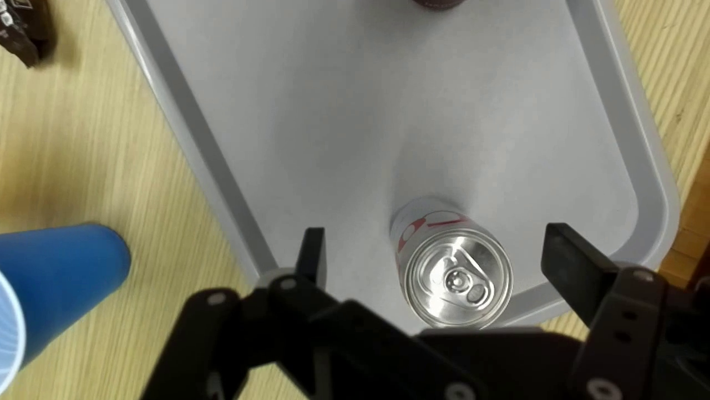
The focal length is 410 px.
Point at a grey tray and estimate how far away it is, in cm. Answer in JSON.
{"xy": [351, 106], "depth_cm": 29.6}
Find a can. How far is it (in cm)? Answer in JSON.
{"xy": [455, 270], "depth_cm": 21.0}
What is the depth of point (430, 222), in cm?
23.1
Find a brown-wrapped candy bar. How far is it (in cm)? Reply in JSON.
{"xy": [25, 23], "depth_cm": 26.8}
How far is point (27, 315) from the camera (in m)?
0.200
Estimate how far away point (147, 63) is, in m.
0.275
